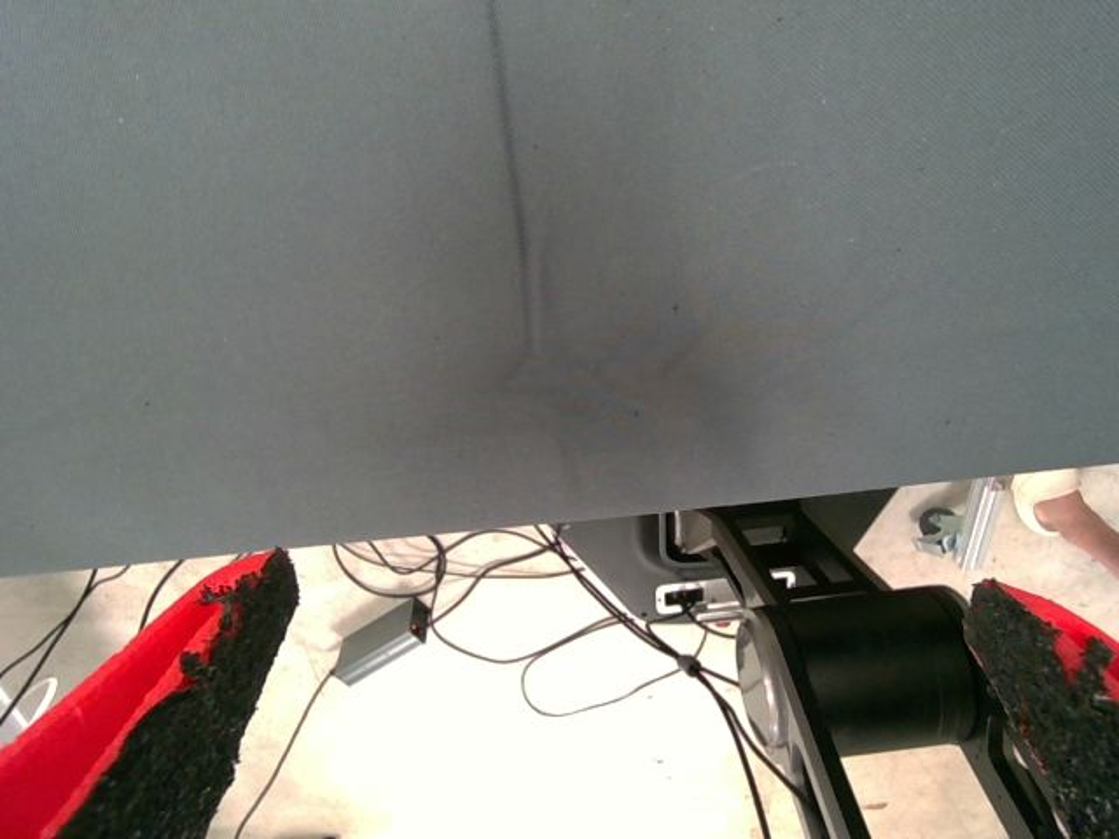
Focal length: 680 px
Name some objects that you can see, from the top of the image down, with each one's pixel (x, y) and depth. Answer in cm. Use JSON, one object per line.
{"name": "grey power adapter", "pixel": [403, 628], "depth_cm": 132.6}
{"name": "black cylindrical motor", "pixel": [885, 670], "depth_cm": 49.9}

